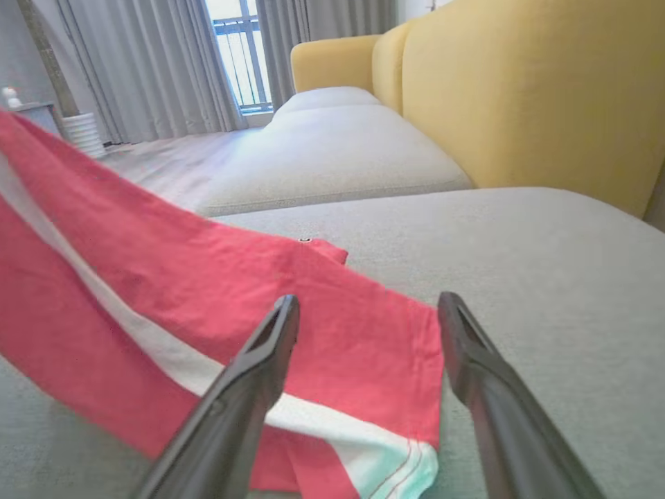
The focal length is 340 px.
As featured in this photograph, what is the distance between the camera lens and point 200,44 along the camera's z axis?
338.5 centimetres

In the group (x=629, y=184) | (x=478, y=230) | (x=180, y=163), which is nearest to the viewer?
(x=478, y=230)

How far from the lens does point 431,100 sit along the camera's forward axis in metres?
1.03

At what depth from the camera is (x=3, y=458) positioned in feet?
0.63

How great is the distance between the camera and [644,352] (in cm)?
19.4

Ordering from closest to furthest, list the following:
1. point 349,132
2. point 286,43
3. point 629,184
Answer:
1. point 629,184
2. point 349,132
3. point 286,43

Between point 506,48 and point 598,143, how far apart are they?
21.9 cm

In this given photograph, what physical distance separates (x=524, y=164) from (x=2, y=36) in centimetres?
373.6

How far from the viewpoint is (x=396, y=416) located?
17.0 centimetres

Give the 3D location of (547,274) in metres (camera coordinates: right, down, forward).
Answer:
(0.181, 0.020, 0.271)

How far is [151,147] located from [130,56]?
910 millimetres

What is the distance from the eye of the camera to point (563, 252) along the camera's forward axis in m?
0.30

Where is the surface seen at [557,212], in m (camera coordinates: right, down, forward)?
(0.262, -0.044, 0.378)

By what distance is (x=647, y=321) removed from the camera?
0.21 m

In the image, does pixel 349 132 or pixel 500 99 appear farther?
pixel 349 132

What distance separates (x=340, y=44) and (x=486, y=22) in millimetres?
2221

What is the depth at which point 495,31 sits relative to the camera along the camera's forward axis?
58.2 centimetres

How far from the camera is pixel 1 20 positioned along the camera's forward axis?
8.781 ft

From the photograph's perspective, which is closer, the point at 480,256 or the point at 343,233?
the point at 480,256

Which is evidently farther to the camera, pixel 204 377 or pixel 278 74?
pixel 278 74

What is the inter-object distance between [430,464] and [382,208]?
0.33 meters

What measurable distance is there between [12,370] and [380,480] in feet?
0.89

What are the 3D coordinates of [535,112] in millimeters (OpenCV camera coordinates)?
(329, -222, 538)
